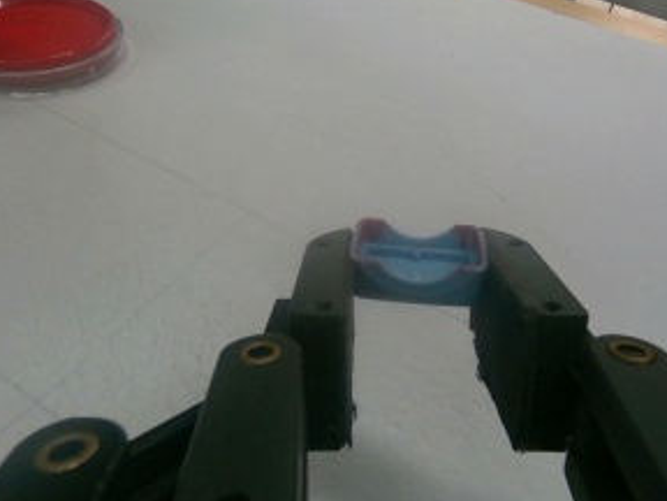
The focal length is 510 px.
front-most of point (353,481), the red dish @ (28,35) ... Point (353,481)
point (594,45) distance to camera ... 0.32 meters
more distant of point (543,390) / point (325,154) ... Point (325,154)
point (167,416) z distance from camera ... 0.14 meters
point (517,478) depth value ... 0.14 meters
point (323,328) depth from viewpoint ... 0.07 meters
